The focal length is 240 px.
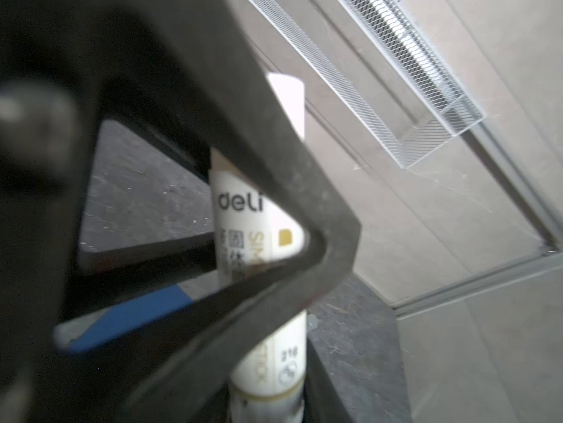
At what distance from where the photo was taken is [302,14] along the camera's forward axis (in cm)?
45.1

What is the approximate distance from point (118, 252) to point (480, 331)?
81.3 centimetres

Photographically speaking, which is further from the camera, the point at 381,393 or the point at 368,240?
the point at 368,240

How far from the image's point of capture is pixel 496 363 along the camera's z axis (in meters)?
0.56

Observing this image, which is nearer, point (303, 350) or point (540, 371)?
point (303, 350)

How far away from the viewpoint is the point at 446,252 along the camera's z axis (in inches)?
26.00

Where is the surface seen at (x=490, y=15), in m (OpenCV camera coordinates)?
(0.337, -0.296, 0.405)

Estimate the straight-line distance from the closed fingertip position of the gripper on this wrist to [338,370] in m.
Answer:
0.47

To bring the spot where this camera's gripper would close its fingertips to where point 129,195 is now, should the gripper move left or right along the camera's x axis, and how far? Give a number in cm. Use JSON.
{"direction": "left", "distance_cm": 24.6}

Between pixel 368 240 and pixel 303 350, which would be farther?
pixel 368 240

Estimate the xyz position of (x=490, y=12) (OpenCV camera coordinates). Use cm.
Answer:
(33.5, -30.0, 40.4)

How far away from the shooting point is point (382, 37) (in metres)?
0.42

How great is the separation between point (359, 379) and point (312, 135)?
51.1 cm

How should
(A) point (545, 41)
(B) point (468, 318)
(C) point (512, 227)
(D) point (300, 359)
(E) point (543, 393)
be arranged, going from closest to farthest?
1. (D) point (300, 359)
2. (A) point (545, 41)
3. (E) point (543, 393)
4. (C) point (512, 227)
5. (B) point (468, 318)

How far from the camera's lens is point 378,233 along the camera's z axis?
67.2 centimetres

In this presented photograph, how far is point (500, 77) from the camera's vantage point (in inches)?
17.51

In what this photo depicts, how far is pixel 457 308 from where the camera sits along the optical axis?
2.246 ft

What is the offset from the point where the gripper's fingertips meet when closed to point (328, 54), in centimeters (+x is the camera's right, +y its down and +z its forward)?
(9.8, -34.4, 38.4)

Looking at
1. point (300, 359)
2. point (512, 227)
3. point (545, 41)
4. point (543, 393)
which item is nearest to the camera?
point (300, 359)

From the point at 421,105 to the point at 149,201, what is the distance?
548 millimetres

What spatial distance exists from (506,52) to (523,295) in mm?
510

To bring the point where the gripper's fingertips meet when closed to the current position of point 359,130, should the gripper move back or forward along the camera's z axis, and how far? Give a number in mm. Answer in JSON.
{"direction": "forward", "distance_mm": 447}

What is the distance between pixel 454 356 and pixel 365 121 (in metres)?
0.60

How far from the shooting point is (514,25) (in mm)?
406

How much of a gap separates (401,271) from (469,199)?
25.9 cm

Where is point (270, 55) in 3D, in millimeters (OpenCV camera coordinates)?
(-26, -308, 498)

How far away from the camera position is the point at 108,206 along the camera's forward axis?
1.133ft
